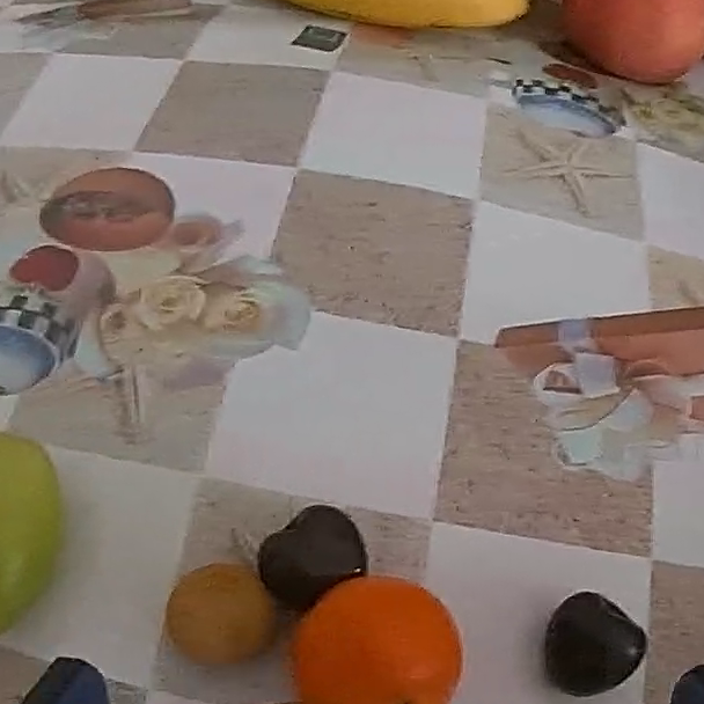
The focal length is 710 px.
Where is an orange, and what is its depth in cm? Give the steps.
Position in the image: (376, 659)
Opposite edges: (290, 660), (461, 660)
Span in the image = 461 - 290 = 171 px
Actual span: about 3.8 cm
Depth = focal length * actual span / span in the image = 710 * 3.8 / 171 = 15.8 cm
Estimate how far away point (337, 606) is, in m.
0.154
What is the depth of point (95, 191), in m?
0.236
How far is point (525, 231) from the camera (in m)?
0.243
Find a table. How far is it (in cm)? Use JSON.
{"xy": [371, 386], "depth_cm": 21.3}
